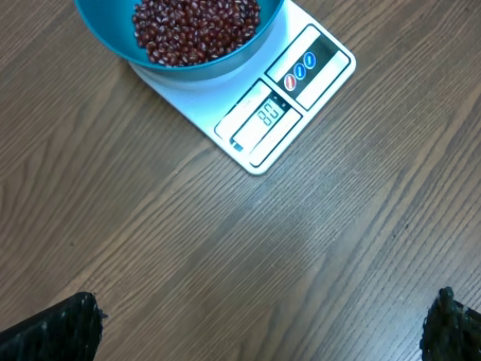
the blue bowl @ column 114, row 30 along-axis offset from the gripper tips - 24.3 centimetres.
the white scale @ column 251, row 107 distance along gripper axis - 25.4 centimetres.
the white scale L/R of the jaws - Left.
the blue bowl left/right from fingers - 12.8 centimetres to the left.
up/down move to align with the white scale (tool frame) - 0.1 centimetres up.
